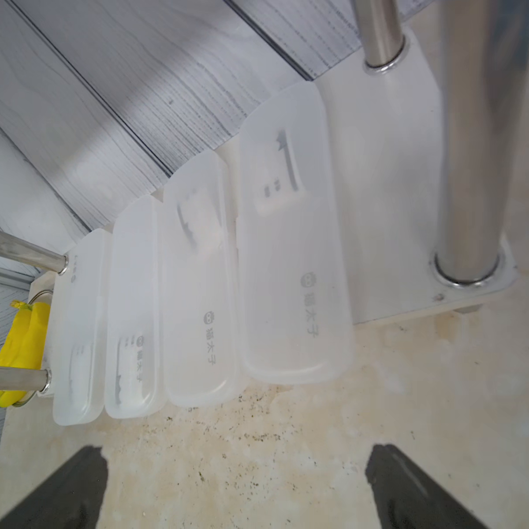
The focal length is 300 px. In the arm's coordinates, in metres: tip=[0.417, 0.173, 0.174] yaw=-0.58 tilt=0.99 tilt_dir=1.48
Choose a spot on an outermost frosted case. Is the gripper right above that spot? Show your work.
Outermost frosted case: pixel (297, 338)
Going straight down, the gripper lands at: (366, 424)
Offset right in the image ≈ -0.017 m
Offset up in the image ≈ 0.048 m
Image right, in the arm's axes = (cos(yaw), sin(yaw)) = (cos(-0.58), sin(-0.58)) = (0.836, -0.548)
Image up, in the arm's axes = (-sin(yaw), cos(yaw)) = (0.548, 0.836)
Move = offset right × image right + offset up × image up = -0.017 × (0.836, -0.548) + 0.048 × (0.548, 0.836) = (0.012, 0.049) m
Target = tip + move = (0.417, 0.173) + (0.012, 0.049) = (0.429, 0.222) m
Distance to move = √(0.012² + 0.049²) = 0.050 m
Lined up (within 0.02 m)? 0.050 ≥ 0.02, so no
